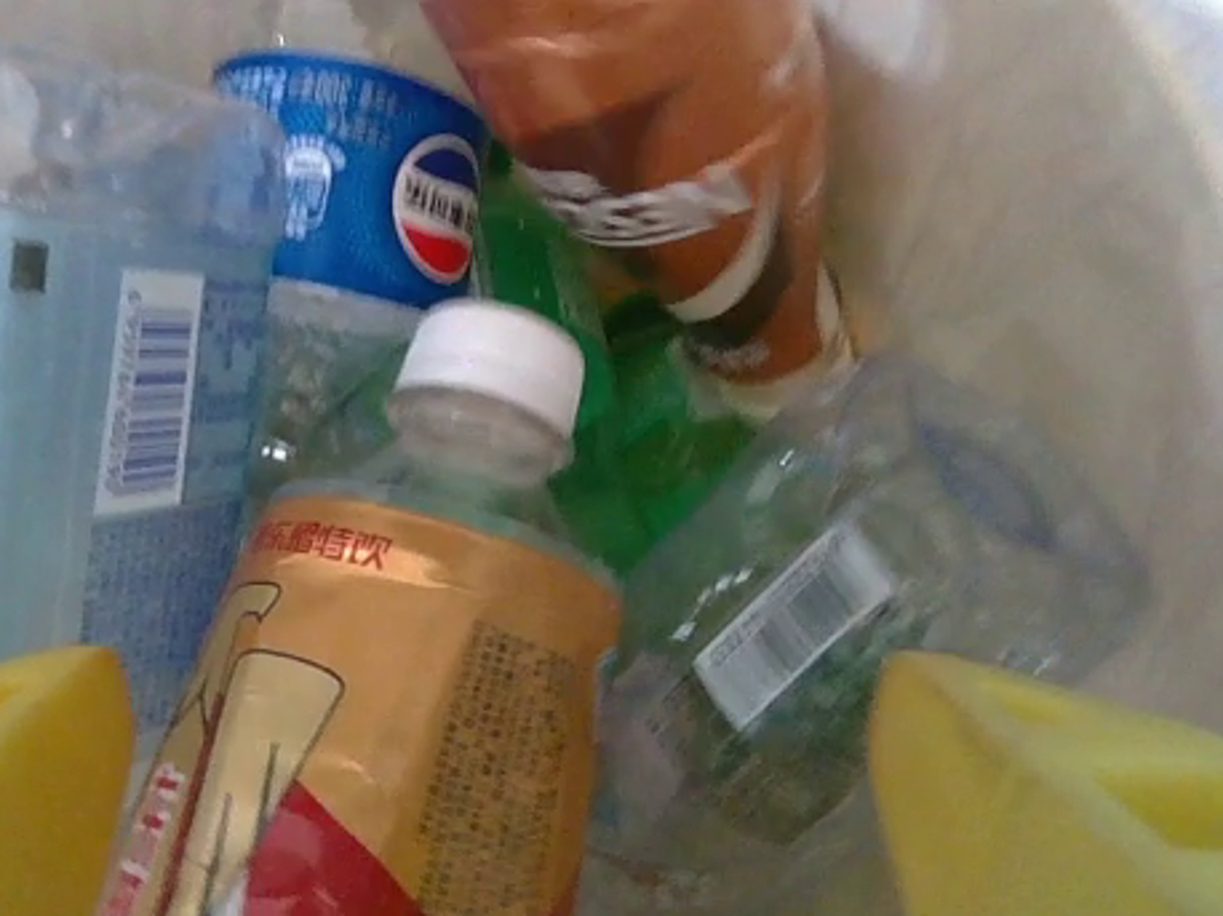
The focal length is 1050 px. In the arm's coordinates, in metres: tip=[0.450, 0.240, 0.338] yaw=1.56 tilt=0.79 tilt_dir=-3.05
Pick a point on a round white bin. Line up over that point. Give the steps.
Round white bin: at (1082, 222)
Going straight down, the gripper lands at: (534, 693)
Offset right in the image ≈ 0.075 m
Offset up in the image ≈ 0.062 m
Image right, in the arm's axes = (cos(yaw), sin(yaw)) = (cos(1.56), sin(1.56)) = (0.011, 1.000)
Image up, in the arm's axes = (-sin(yaw), cos(yaw)) = (-1.000, 0.011)
Move = offset right × image right + offset up × image up = 0.075 × (0.011, 1.000) + 0.062 × (-1.000, 0.011) = (-0.061, 0.076) m
Goal = tip + move = (0.450, 0.240) + (-0.061, 0.076) = (0.389, 0.316) m
Length of the move = √((-0.061)² + 0.076²) = 0.097 m
Lined up before moving (within 0.02 m)? 0.097 ≥ 0.02, so no
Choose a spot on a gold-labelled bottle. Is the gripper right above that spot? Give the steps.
Gold-labelled bottle: at (412, 701)
Going straight down, the gripper lands at: (534, 693)
Offset right in the image ≈ -0.015 m
Offset up in the image ≈ 0.000 m
Image right, in the arm's axes = (cos(yaw), sin(yaw)) = (cos(1.56), sin(1.56)) = (0.011, 1.000)
Image up, in the arm's axes = (-sin(yaw), cos(yaw)) = (-1.000, 0.011)
Move = offset right × image right + offset up × image up = -0.015 × (0.011, 1.000) + 0.000 × (-1.000, 0.011) = (0.000, -0.015) m
Goal = tip + move = (0.450, 0.240) + (0.000, -0.015) = (0.450, 0.225) m
Length of the move = √(0.000² + (-0.015)²) = 0.015 m
Lined up (within 0.02 m)? 0.015 < 0.02, so yes
